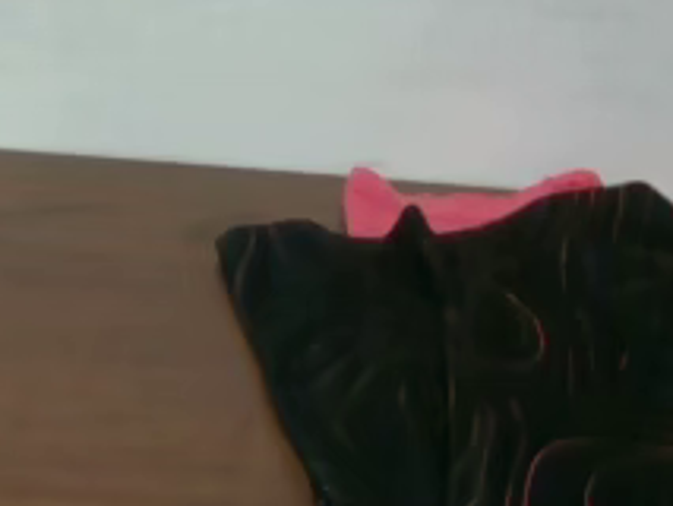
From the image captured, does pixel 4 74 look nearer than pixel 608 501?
No

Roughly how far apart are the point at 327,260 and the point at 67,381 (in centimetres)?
14.1

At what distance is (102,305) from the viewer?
0.46 m

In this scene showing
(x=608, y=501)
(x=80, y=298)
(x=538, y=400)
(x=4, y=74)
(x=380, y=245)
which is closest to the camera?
(x=608, y=501)

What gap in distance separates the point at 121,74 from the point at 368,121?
138 millimetres

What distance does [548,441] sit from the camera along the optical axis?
39.1 centimetres

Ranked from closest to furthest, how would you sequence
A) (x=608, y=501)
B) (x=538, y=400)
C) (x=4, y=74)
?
(x=608, y=501) < (x=538, y=400) < (x=4, y=74)

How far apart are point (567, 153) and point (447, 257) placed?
135mm

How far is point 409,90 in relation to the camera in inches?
22.51

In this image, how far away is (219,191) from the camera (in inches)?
22.49

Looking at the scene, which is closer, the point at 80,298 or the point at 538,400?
the point at 538,400

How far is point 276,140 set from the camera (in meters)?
0.58

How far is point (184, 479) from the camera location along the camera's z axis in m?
0.36

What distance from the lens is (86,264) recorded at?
484 mm

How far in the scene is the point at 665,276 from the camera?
0.49 metres

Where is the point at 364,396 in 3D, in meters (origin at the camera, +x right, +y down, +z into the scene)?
(0.010, 0.057, 0.408)

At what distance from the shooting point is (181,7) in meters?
0.54

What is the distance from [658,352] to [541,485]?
0.11m

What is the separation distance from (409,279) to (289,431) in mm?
117

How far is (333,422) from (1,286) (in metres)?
0.17

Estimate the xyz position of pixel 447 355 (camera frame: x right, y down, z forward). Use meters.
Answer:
(0.043, 0.042, 0.431)

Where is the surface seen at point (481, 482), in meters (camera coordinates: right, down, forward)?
(0.049, 0.080, 0.367)

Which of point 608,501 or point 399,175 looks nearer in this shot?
point 608,501
